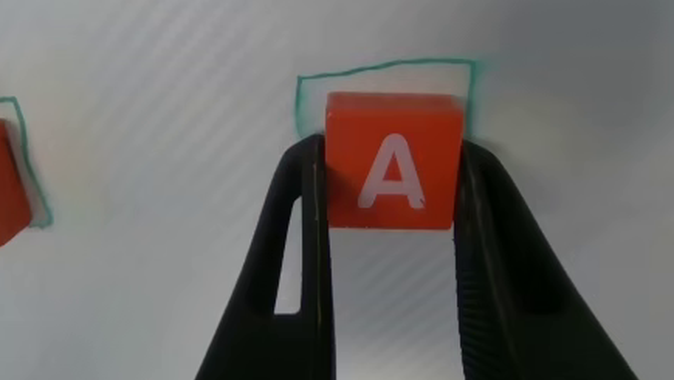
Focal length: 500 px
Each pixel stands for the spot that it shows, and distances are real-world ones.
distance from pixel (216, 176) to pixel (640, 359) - 5 inches.
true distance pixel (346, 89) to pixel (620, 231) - 3 inches.
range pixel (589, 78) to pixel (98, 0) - 5 inches.
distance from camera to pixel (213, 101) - 5 inches.
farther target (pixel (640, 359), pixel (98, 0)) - Pixel (640, 359).
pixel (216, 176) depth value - 5 inches.
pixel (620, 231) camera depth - 5 inches.
